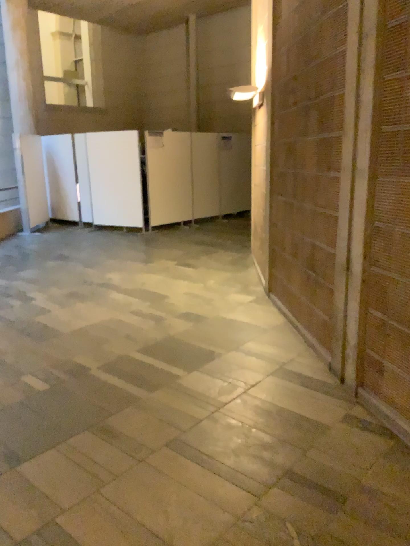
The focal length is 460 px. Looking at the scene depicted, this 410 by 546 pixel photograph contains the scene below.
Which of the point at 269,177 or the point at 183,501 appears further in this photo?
the point at 269,177

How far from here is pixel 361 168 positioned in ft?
8.61

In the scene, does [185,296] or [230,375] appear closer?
[230,375]

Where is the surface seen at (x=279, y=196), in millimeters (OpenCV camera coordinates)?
(723, -677, 4375)

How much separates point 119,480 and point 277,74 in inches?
145

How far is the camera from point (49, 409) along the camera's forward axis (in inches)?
108

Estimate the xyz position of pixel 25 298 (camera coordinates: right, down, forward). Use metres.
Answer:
(-1.87, 0.33, 4.80)

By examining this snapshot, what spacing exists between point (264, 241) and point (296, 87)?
5.61 feet

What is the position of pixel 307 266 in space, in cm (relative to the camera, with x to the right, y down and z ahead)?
(82, 0, 365)

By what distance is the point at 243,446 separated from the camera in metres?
2.37

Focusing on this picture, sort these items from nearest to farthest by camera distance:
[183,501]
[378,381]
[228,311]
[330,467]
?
[183,501] < [330,467] < [378,381] < [228,311]

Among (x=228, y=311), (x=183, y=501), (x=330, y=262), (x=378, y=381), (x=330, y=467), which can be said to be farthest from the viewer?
(x=228, y=311)

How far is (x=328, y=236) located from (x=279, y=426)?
4.36 feet

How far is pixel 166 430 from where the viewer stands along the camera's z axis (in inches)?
98.7

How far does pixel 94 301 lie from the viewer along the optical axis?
4.68m

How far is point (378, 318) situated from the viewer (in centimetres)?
260

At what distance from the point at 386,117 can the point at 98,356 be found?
8.23 feet

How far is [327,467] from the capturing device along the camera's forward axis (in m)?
2.20

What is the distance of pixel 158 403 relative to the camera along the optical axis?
2.79 metres

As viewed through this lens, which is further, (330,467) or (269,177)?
(269,177)

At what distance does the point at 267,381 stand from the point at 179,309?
158cm

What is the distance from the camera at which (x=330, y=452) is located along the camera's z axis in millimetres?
2312

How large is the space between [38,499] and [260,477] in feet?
3.30
